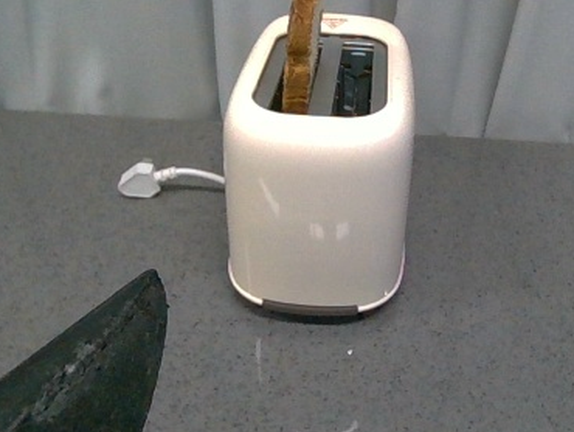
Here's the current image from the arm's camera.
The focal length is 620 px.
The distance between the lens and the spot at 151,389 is 9.8cm.
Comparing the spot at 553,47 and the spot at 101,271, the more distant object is the spot at 553,47.
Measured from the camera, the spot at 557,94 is 63.9cm away.
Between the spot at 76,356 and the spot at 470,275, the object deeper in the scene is the spot at 470,275.
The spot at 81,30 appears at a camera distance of 69.8cm.
